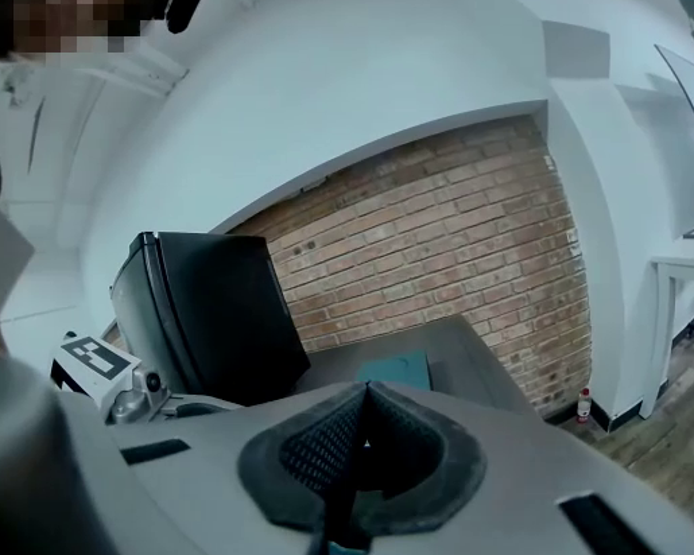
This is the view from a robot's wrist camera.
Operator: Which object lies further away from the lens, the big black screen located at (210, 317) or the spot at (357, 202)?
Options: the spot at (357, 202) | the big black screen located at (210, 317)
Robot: the spot at (357, 202)
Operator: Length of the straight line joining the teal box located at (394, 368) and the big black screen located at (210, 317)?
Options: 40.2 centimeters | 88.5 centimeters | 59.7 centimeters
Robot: 40.2 centimeters
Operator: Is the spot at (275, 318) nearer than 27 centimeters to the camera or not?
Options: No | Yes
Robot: No
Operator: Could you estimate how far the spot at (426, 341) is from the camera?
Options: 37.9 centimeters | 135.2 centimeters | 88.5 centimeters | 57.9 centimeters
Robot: 57.9 centimeters
